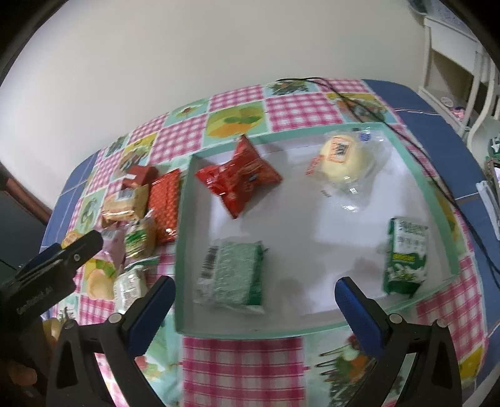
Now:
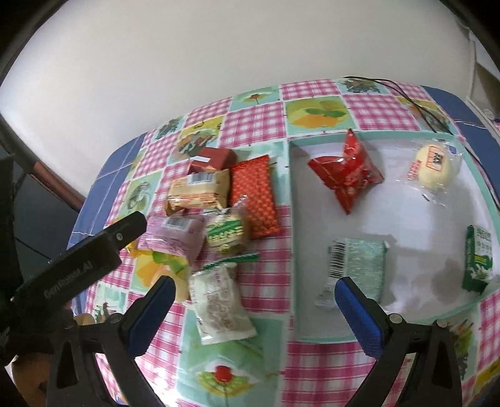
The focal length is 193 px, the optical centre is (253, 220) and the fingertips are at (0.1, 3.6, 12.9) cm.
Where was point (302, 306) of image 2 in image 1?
[180, 303]
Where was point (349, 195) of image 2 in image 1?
[232, 200]
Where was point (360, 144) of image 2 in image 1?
[247, 149]
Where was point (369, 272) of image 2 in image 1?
[239, 274]
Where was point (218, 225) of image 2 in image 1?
[131, 234]
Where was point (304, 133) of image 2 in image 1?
[215, 143]
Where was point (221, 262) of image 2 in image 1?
[133, 265]
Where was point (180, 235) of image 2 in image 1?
[108, 244]
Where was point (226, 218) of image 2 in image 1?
[136, 228]
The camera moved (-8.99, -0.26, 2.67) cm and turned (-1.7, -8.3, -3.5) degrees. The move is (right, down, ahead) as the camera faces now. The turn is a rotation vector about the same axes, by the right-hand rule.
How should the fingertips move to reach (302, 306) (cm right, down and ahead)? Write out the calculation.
In image 1: (180, 303)
Lens distortion: too large to triangulate
Estimated depth ≈ 16.8 cm
Right of the camera ≈ 4.6 cm
Down from the camera ≈ 8.2 cm
Offset = (right, down, depth) − fingertips = (4.6, 8.2, 16.8) − (0.1, 3.6, 12.9) = (4.5, 4.6, 3.9) cm
Between the fingers? no
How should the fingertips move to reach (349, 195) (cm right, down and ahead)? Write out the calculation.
In image 1: (232, 200)
Lens distortion: too large to triangulate
Estimated depth ≈ 18.0 cm
Right of the camera ≈ 9.9 cm
Down from the camera ≈ -2.6 cm
Offset = (right, down, depth) − fingertips = (9.9, -2.6, 18.0) − (0.1, 3.6, 12.9) = (9.8, -6.2, 5.1) cm
Between the fingers? no
